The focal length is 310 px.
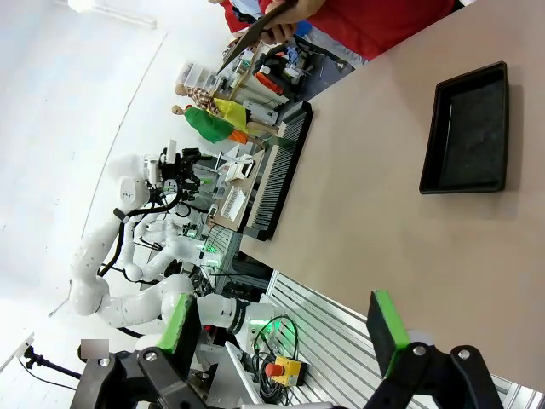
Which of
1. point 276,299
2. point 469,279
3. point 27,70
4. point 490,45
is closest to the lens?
point 469,279

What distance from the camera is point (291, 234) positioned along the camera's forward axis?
2.723ft

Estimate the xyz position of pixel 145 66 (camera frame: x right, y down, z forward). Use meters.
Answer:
(-2.279, -2.555, 4.700)

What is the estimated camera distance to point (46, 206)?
433.2 centimetres

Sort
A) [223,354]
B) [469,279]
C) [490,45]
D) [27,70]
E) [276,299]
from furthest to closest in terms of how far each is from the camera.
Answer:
[27,70] → [223,354] → [276,299] → [490,45] → [469,279]

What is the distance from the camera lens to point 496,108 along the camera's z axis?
0.317 m

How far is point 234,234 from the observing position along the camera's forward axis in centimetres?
215.2

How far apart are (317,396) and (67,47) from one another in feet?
19.788

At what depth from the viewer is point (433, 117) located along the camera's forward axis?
41.6 centimetres

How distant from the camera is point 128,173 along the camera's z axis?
914 mm

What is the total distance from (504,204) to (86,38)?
6060mm

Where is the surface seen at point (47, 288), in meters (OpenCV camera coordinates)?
(-4.180, 1.422, 4.450)

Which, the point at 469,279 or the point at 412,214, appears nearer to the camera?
the point at 469,279

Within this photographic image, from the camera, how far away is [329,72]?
3670 millimetres

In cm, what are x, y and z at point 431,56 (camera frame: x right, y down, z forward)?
(30.4, -29.9, 48.7)

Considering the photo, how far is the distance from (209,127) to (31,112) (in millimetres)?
3324

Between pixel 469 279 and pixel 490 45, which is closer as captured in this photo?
pixel 469 279

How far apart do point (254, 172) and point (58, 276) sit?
4.716 m

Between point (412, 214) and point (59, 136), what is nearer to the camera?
point (412, 214)

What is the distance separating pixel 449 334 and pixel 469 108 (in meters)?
0.312

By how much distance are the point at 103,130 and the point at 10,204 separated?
87.69 inches

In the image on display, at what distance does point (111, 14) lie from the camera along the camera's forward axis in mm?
4132

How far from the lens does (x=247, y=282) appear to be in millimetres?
2175
